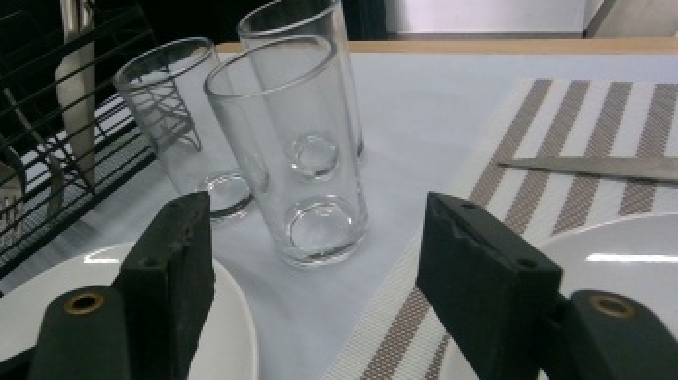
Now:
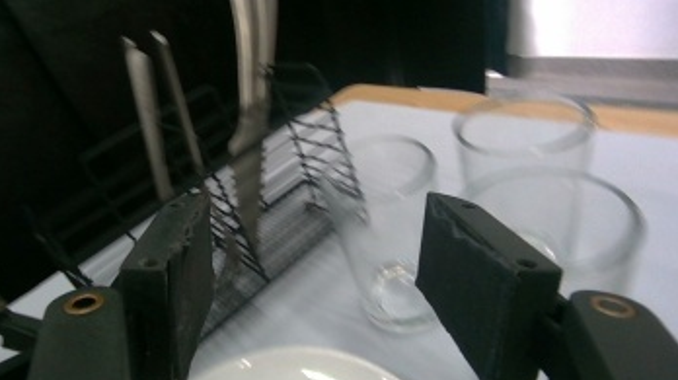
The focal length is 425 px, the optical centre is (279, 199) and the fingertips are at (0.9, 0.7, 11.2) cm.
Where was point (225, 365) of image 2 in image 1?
[61, 263]
